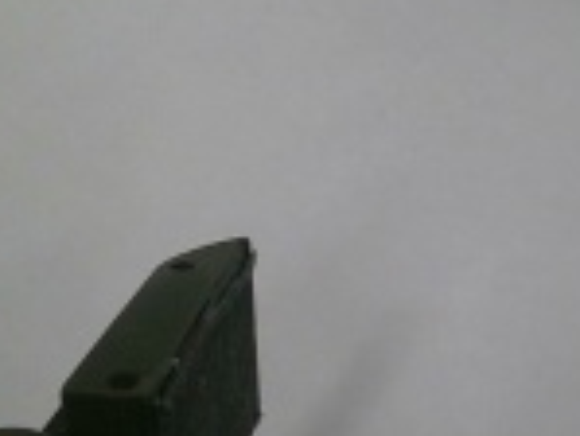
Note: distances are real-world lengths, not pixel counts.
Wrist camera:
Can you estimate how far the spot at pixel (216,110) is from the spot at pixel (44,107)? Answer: 3.5 cm
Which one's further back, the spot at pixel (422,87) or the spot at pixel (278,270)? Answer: the spot at pixel (422,87)
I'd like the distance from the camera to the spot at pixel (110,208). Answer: 17.5 cm
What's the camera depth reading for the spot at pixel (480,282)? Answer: 17.5 cm
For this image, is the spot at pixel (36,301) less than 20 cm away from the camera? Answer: yes
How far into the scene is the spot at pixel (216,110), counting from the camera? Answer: 18.9 cm
